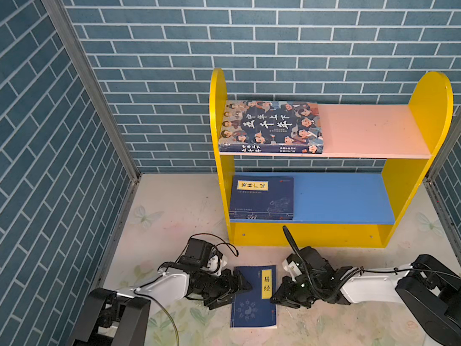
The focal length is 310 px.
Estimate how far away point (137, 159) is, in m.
1.248
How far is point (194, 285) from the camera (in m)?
0.698
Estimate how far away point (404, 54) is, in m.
0.920
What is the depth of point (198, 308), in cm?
89.6
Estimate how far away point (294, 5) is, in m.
0.823
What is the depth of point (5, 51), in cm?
67.1
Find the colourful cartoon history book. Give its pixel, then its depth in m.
(248, 126), 0.736 m
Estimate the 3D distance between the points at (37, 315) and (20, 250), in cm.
17.1
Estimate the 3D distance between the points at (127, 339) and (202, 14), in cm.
80.6
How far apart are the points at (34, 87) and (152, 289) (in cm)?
59.7
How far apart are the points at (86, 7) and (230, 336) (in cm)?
96.4
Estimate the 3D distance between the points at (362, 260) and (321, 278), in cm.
31.1
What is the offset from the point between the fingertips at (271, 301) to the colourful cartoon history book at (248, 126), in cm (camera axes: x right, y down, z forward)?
-5.6, -46.3, -15.9
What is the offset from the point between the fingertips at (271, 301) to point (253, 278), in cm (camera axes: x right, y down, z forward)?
-5.6, -5.0, 6.0
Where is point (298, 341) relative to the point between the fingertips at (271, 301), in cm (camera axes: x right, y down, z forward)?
7.2, 8.9, -5.6
